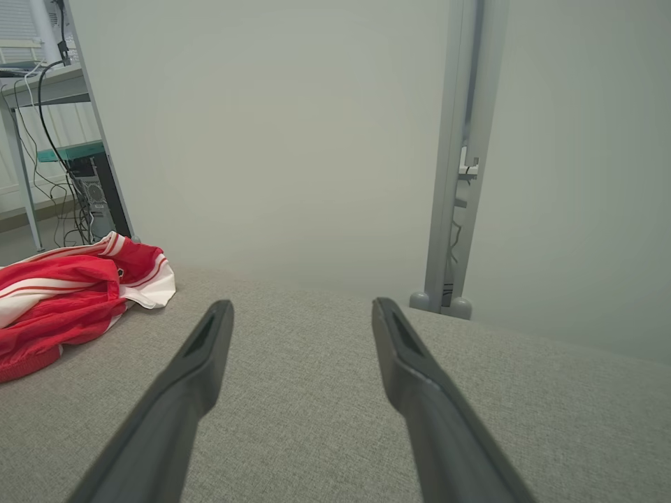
the spot at (667,105) depth estimate - 47 cm
estimated depth of the spot at (126,401) - 27 cm
camera range gap the spot at (235,103) over the spot at (68,472) - 53 cm
